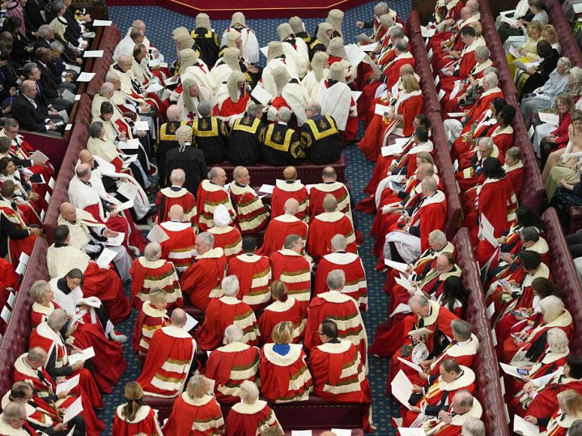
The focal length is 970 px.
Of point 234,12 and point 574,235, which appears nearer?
point 574,235

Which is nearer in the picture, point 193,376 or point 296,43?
point 193,376

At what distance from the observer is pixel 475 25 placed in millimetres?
14597

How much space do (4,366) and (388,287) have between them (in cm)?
459

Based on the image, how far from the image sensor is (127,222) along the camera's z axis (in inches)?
474

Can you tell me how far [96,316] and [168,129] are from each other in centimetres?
320

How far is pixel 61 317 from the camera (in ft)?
31.9

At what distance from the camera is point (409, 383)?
32.2ft

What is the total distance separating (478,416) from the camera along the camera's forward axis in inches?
342

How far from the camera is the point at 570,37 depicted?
14.2 metres

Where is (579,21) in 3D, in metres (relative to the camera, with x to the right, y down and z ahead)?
(4.35, -2.97, 14.74)

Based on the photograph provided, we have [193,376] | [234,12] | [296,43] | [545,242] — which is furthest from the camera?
[234,12]

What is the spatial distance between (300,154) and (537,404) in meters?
5.07

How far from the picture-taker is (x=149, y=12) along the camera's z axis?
17.9 meters

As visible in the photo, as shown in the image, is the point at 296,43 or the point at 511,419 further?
the point at 296,43

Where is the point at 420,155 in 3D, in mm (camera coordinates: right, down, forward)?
(1580, -760, 11879)

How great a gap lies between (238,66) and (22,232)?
4.49 meters

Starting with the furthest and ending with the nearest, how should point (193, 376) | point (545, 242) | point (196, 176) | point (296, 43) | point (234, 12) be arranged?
point (234, 12) > point (296, 43) > point (196, 176) > point (545, 242) > point (193, 376)

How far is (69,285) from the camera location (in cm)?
1028

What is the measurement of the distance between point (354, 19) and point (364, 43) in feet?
6.48

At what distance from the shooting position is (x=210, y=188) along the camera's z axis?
11.8m

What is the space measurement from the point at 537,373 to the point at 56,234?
536 cm

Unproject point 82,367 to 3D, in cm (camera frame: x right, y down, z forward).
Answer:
(-214, 154, 994)
